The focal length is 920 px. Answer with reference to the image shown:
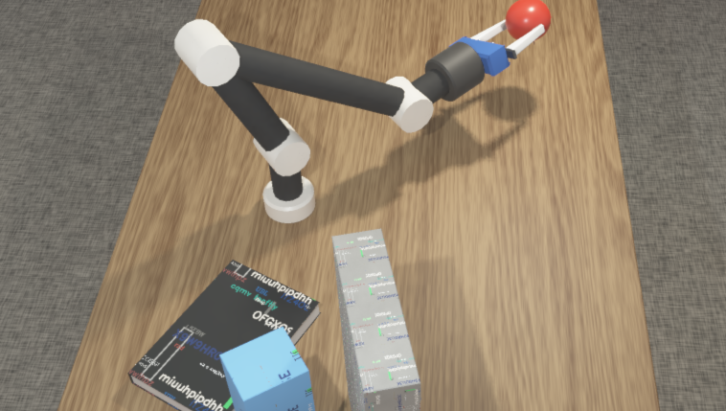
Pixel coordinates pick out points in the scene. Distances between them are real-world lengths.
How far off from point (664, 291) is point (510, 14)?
950mm

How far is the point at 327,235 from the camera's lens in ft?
4.546

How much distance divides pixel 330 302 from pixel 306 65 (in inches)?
13.10

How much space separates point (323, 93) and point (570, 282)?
44.1 centimetres

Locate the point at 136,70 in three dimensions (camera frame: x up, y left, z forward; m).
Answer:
(0.407, 0.683, 2.769)

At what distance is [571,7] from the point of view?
1.760m

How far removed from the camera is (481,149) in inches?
59.02

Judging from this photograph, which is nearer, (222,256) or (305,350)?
(305,350)

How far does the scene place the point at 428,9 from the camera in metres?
1.776

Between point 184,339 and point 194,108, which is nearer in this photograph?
point 184,339

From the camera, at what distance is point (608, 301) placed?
4.192 feet

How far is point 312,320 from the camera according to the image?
1273mm

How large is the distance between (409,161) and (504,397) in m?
0.456

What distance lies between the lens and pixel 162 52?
2.826 metres

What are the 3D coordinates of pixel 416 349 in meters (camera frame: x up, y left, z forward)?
(-0.194, -0.072, 1.237)

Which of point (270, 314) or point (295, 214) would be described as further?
point (295, 214)

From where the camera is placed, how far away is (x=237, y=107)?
1.221m
